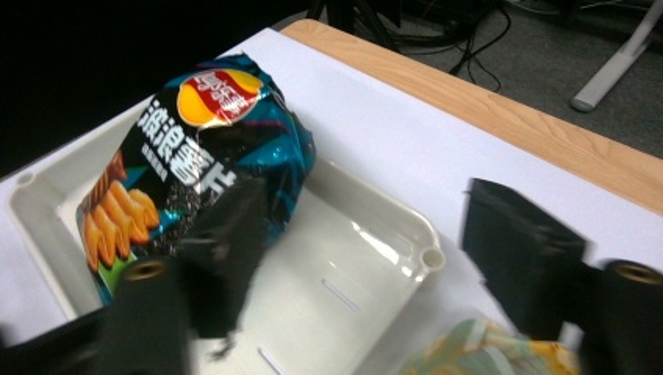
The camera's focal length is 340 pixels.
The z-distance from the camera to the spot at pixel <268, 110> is 8.0in.
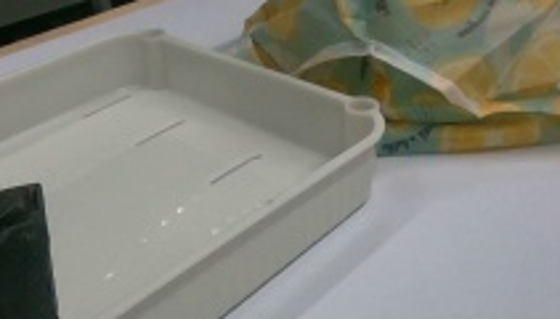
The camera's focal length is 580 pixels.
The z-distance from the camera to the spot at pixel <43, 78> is 13.4in.
